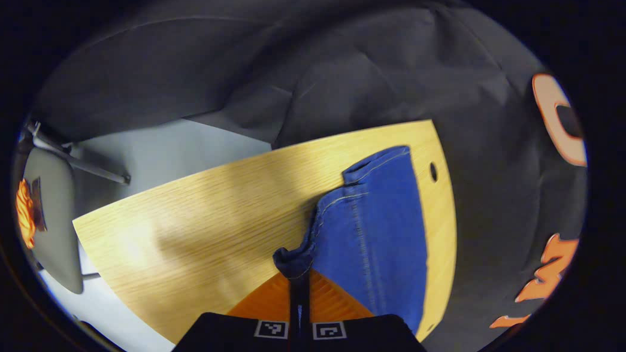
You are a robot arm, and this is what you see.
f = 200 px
- range the spot at 153,206 to the light wooden table near 205,226: 2.1 inches.
- dist the spot at 363,126 to the spot at 257,305: 29.7 inches.
- range offset the spot at 372,48 behind the light wooden table near 205,226: 12.7 inches.
- the spot at 363,126 depth (from camera): 28.6 inches.
- distance from camera to the spot at 268,196: 7.3 inches.
- depth at the spot at 221,209: 6.3 inches.
- d(the spot at 221,209, the spot at 372,48): 25.9 inches.
- the spot at 153,206 range from camera: 4.8 inches.
